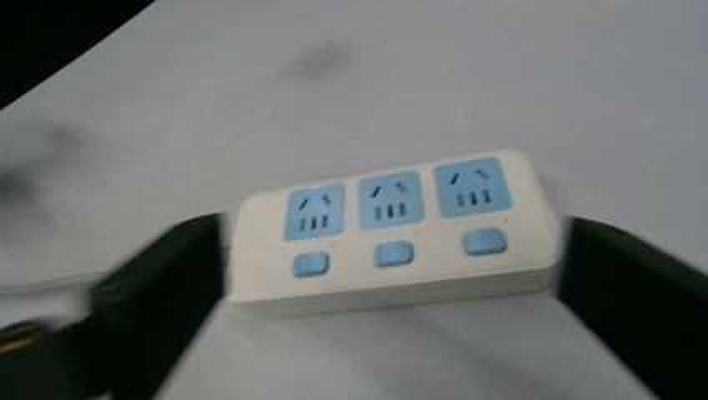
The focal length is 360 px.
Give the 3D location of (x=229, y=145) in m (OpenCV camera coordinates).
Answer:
(-0.104, -0.046, 0.306)

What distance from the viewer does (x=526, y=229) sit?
0.539ft

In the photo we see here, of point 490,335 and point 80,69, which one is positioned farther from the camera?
point 80,69

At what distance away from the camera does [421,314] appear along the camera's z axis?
183 millimetres

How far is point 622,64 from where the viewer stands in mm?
237

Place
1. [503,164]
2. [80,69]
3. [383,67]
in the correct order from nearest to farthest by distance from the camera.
1. [503,164]
2. [383,67]
3. [80,69]

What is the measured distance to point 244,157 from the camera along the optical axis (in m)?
0.29

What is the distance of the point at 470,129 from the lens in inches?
9.64

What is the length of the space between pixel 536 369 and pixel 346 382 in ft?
0.28

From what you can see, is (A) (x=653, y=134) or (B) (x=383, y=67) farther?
(B) (x=383, y=67)

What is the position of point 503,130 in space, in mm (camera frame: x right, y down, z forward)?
(98, -45, 237)

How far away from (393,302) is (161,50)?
457 mm

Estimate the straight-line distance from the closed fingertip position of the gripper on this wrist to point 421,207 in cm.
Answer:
7.7

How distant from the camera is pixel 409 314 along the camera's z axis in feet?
0.61

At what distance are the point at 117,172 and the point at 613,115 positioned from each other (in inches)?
15.39

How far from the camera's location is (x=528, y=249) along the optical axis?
159mm

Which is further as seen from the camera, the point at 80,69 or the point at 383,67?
the point at 80,69

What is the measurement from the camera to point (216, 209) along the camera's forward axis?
0.27 m

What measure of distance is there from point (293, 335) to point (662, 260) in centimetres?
16.9

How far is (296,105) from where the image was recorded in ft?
1.02

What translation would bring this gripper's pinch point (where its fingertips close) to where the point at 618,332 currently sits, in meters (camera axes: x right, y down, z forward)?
(0.043, 0.019, -0.042)

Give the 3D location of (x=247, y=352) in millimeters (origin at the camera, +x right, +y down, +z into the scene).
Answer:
(-57, 83, 197)

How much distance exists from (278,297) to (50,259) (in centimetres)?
23.1

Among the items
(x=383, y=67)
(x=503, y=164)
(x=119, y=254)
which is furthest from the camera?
(x=383, y=67)

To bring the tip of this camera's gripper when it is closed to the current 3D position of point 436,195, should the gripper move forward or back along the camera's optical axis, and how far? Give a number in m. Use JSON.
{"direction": "forward", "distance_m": 0.074}

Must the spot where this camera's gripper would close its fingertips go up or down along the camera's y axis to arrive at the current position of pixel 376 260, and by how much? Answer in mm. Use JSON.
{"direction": "down", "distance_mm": 23}
